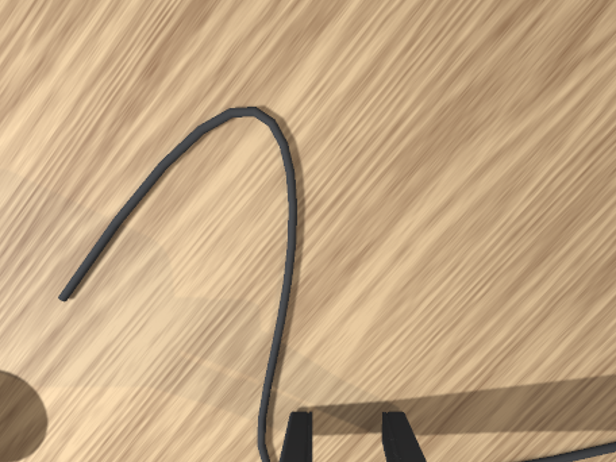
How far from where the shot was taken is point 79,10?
12.7 centimetres

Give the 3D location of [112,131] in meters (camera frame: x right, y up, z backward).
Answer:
(-0.064, 0.032, -0.131)

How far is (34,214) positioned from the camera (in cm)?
13.5

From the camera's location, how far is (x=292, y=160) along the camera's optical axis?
0.428ft

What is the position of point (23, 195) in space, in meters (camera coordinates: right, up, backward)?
(-0.095, 0.012, -0.134)

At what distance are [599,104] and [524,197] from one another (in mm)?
36

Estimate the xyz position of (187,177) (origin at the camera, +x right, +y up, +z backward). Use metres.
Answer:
(-0.040, 0.018, -0.132)

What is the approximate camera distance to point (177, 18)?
12.7cm

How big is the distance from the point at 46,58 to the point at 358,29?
0.10 meters

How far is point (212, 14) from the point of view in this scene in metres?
0.13

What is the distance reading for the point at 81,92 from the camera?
0.13 meters

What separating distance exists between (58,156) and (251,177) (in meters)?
0.06

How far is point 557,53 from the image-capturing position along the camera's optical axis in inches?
4.90

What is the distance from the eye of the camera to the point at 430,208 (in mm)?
131

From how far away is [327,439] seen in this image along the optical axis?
14.2 cm

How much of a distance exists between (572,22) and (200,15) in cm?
11.5
